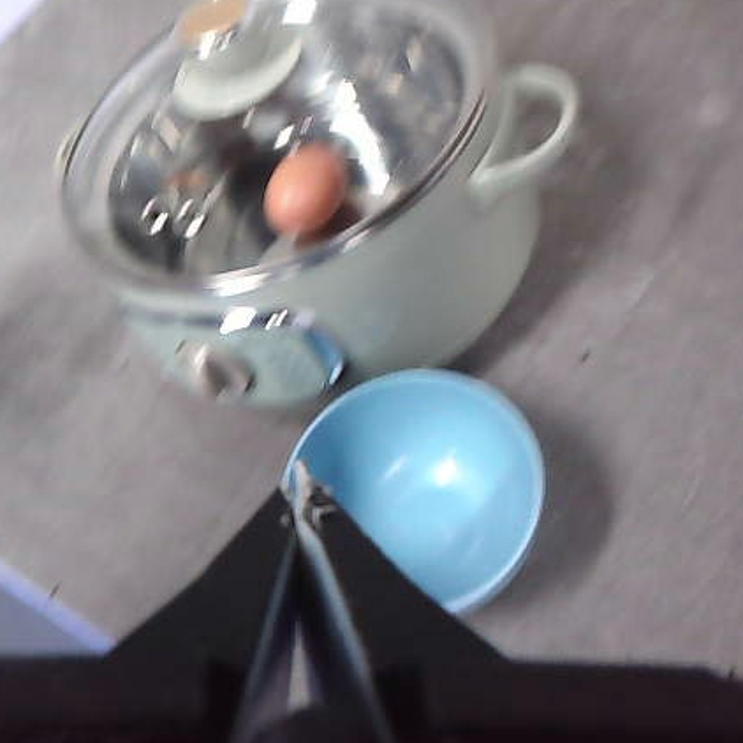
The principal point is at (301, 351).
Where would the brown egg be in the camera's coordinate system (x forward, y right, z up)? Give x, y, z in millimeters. (447, 2, 89)
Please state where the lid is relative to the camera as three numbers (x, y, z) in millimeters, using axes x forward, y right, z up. (461, 34, 172)
